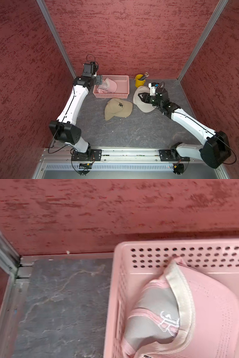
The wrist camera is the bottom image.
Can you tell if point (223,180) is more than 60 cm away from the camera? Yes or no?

No.

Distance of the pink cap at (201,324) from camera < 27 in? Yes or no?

Yes.

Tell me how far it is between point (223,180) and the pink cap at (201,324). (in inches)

About 8.5 in.

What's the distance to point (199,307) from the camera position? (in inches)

About 15.8 in.

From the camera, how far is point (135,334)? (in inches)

About 14.7 in.

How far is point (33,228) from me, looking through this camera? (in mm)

About 512 mm.

